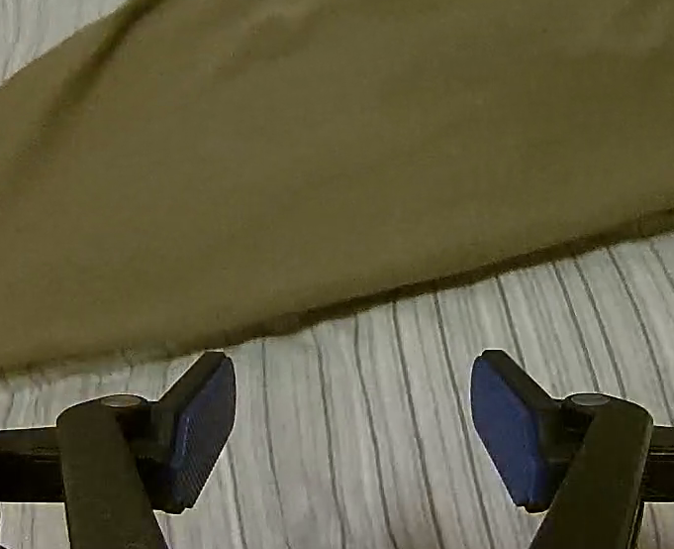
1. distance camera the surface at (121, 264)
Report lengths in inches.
Somewhere near 15.0 inches.
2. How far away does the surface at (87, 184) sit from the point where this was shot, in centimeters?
39.8 centimeters.
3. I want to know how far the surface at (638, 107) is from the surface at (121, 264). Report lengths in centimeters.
The distance is about 27.4 centimeters.
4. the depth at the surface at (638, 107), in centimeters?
That's 32.7 centimeters.
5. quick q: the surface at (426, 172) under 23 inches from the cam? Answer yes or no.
Yes
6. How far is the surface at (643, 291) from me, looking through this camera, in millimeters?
That's 318 millimeters.
